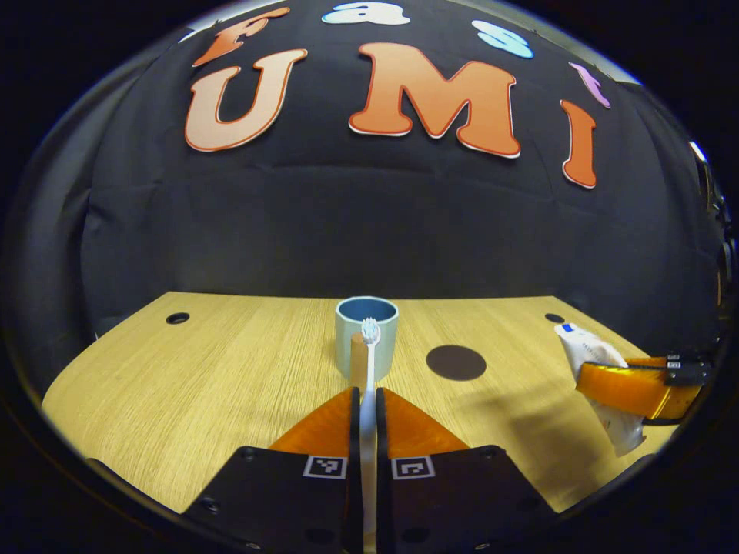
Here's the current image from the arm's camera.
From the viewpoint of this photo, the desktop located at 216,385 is 0.248 m away.
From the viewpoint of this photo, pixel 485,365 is 0.326 m away.
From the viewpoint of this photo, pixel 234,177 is 0.409 m away.
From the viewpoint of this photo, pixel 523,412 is 0.221 m away.
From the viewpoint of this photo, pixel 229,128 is 0.357 m away.
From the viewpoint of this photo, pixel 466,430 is 0.207 m away.
